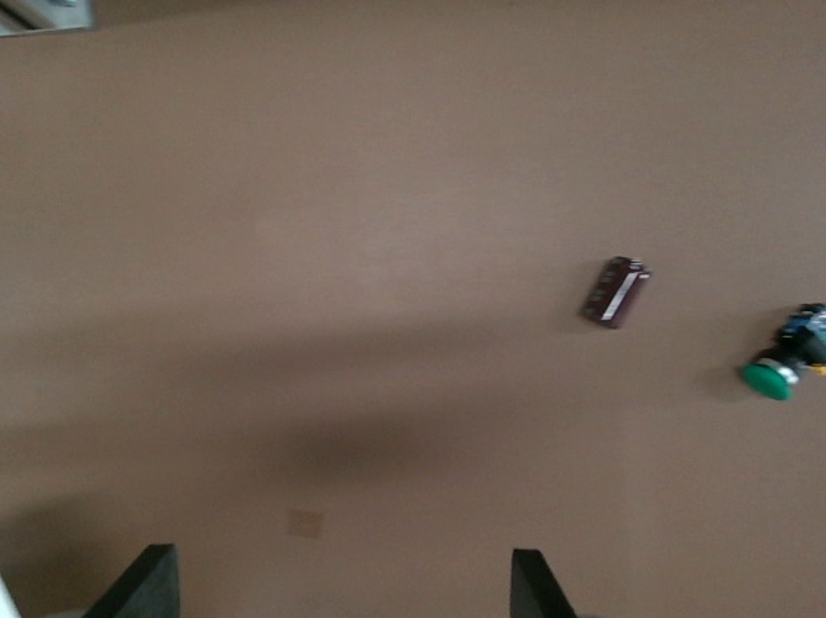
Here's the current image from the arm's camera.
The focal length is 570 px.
sideways offset the green-capped button seen at (791, 354) vs gripper
Give it in mm. Spell it out. -> three hundred thirty millimetres to the right
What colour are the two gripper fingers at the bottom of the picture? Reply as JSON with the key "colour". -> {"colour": "dark grey"}
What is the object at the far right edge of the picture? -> It looks like a push button with a green cap and a dark body.
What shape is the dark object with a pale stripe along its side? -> It is a short cylinder.
